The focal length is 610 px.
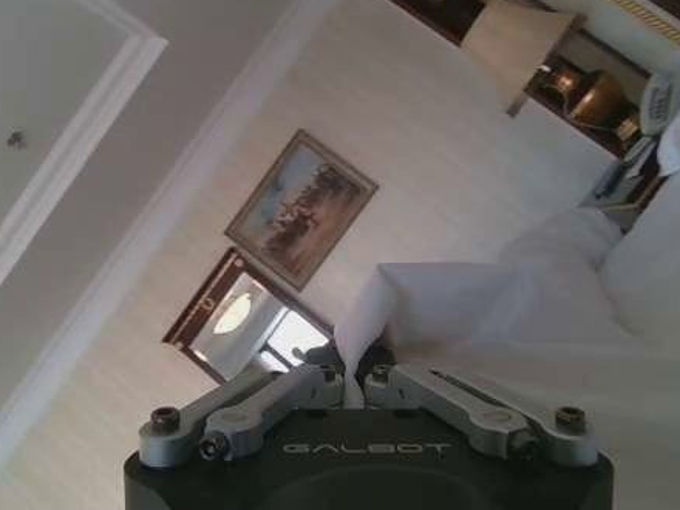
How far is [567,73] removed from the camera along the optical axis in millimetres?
2183

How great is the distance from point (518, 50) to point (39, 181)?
85.98 inches

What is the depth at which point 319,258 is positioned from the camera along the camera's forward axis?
142.42 inches

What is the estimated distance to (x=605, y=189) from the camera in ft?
7.011

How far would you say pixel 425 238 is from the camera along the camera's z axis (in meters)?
3.527

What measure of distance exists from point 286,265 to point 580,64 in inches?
76.58

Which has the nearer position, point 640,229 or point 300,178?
point 640,229

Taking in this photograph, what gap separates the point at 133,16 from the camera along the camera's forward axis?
2.426 meters

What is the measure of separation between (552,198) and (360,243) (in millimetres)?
1105

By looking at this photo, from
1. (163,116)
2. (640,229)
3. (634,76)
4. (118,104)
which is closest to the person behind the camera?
(640,229)

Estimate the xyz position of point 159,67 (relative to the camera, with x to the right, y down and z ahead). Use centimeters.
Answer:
(-86.8, -90.7, 283.7)

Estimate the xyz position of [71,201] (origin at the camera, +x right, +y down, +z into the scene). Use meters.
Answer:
(-1.334, -0.266, 2.947)

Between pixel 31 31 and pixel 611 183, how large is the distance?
216.9 cm

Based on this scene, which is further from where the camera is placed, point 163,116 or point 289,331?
point 289,331

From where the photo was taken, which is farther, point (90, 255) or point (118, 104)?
point (90, 255)

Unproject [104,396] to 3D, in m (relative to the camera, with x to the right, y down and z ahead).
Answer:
(-1.497, 0.896, 3.840)

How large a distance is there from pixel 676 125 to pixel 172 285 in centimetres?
298.8

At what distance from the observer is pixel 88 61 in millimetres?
2554

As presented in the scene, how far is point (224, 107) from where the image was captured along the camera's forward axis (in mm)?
3637

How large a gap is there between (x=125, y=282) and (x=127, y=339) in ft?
1.188

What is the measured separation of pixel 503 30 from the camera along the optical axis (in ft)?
6.979

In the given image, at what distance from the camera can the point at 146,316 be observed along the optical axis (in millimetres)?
3790

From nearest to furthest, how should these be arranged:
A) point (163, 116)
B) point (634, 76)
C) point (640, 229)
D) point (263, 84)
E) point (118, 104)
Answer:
point (640, 229)
point (634, 76)
point (118, 104)
point (163, 116)
point (263, 84)
